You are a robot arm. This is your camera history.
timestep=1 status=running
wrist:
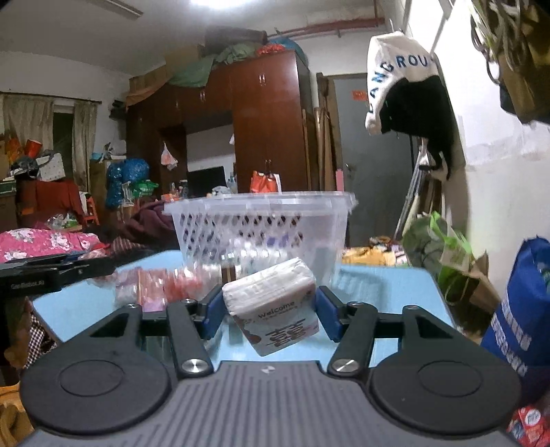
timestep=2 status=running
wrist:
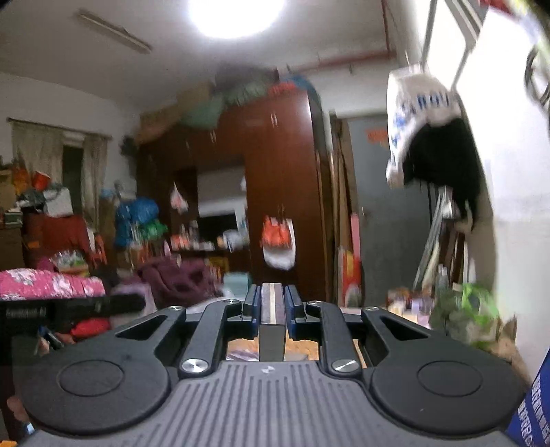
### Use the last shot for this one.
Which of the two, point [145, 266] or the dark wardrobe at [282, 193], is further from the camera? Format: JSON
{"answer": "dark wardrobe at [282, 193]"}

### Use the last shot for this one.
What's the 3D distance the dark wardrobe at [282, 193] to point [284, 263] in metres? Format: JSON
{"answer_m": 0.68}

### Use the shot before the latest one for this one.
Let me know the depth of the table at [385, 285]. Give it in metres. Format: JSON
{"answer_m": 0.34}

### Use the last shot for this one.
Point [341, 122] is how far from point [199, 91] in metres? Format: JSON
{"answer_m": 1.85}

